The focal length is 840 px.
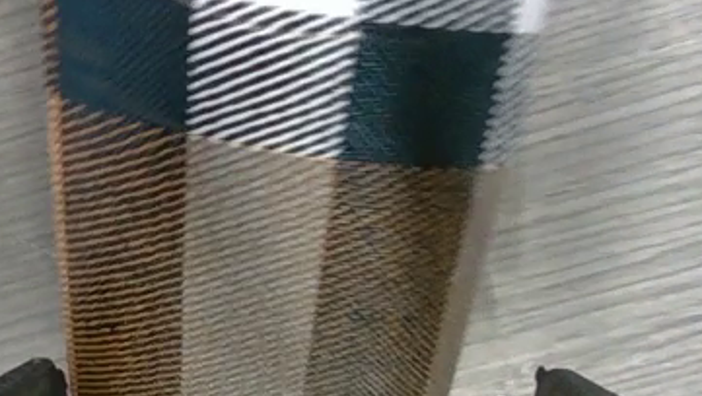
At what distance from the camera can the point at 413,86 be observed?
9.8 centimetres

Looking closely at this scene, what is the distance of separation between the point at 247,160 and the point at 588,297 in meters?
0.09

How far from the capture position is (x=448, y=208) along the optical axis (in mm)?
108

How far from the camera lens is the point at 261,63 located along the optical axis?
9.6 centimetres

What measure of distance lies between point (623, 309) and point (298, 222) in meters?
0.09

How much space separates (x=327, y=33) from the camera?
94 mm

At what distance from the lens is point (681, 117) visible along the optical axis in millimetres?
145

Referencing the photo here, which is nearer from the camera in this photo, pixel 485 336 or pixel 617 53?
pixel 617 53

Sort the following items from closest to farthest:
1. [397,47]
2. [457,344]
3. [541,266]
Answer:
[397,47]
[457,344]
[541,266]

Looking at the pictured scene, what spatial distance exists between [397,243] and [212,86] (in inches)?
1.20

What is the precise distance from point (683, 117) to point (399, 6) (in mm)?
72

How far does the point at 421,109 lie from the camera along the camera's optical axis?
9.9cm

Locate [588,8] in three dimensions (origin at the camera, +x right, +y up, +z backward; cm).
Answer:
(3.6, 2.9, -13.4)

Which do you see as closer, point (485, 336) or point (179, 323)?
point (179, 323)

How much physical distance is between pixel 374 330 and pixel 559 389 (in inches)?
1.45

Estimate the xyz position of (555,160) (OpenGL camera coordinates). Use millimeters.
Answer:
(35, 6, -147)

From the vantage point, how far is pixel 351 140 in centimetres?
10.0

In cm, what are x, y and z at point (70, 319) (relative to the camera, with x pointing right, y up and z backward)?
(-4.2, -1.8, -12.3)

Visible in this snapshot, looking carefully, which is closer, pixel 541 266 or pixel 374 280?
pixel 374 280

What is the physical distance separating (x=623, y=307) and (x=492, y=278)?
0.092 feet

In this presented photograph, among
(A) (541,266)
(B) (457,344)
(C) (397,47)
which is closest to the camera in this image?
(C) (397,47)

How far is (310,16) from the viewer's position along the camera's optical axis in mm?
94

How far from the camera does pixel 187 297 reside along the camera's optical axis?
0.11m
